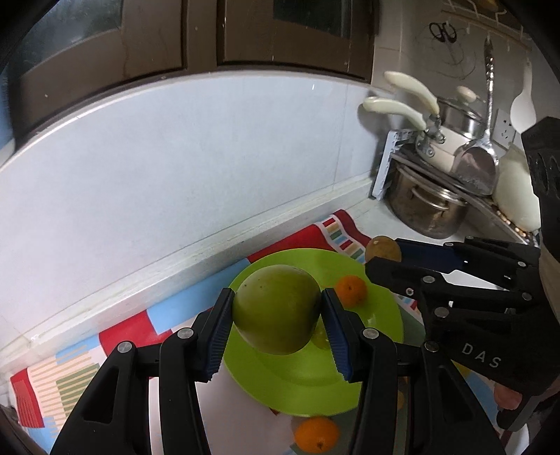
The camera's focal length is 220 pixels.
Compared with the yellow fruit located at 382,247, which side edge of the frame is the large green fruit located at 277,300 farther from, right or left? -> right
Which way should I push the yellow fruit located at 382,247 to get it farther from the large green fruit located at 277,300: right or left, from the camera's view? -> right
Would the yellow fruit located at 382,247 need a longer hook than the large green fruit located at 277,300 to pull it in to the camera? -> yes
